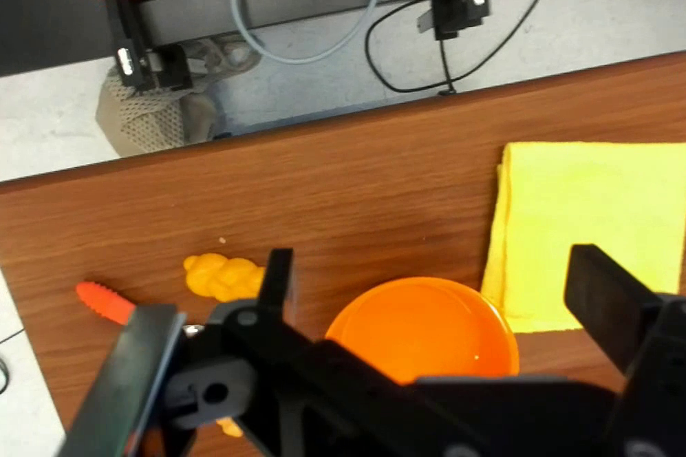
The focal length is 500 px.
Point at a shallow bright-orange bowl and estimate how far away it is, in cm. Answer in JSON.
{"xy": [424, 327], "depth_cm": 43.2}
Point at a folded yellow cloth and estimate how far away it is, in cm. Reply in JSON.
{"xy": [596, 217], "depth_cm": 40.3}
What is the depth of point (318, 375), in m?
0.087
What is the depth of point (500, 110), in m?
0.396
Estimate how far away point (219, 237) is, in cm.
42.0
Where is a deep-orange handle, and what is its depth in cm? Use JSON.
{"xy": [104, 302], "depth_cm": 41.6}
